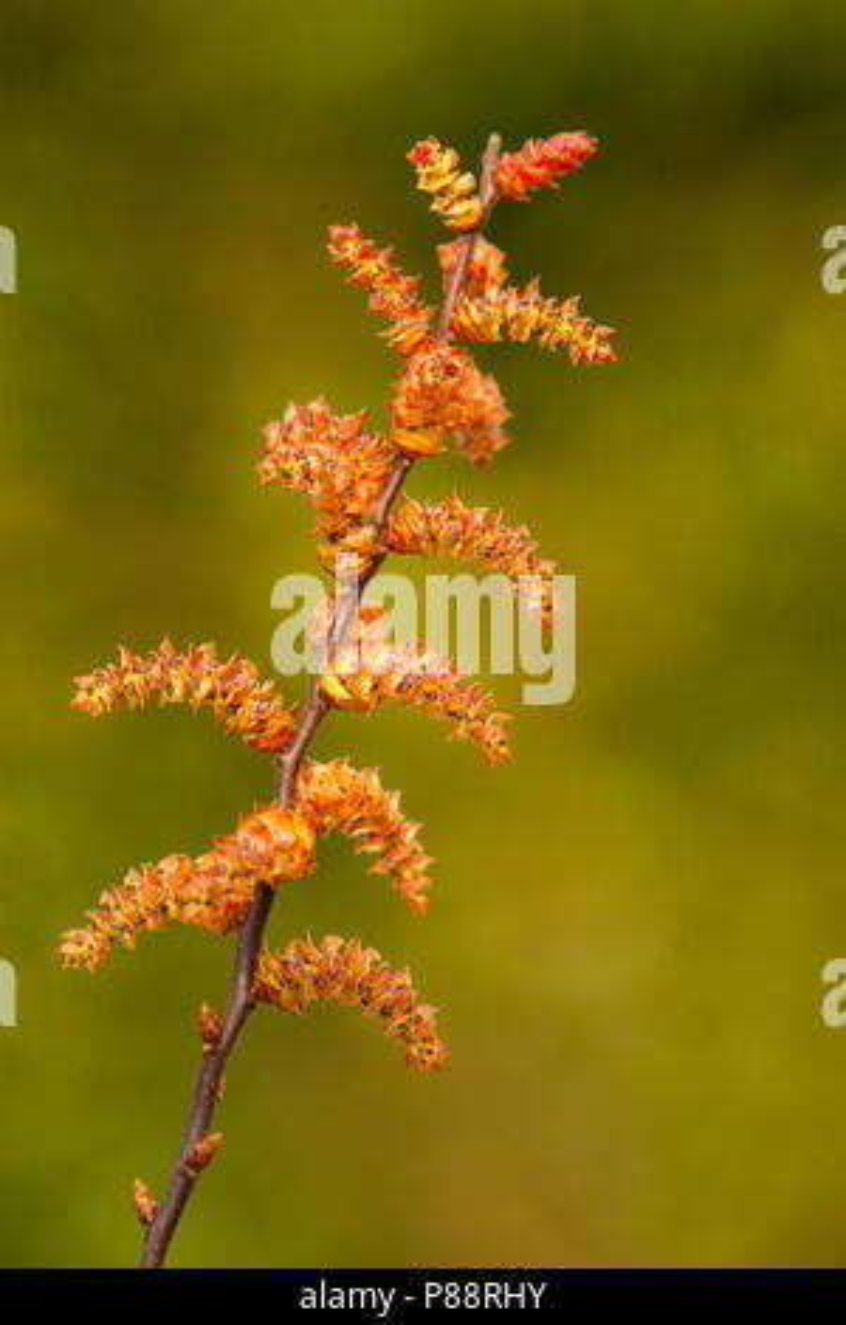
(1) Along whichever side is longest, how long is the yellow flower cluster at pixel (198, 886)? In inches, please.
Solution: about 0.6 in
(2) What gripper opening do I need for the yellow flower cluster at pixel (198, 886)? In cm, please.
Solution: about 0.5 cm
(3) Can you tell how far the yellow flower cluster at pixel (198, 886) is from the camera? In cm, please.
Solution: about 11.8 cm
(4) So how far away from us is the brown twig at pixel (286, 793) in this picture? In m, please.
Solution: about 0.120 m
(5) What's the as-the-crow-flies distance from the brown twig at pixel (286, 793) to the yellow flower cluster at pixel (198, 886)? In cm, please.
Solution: about 0.7 cm
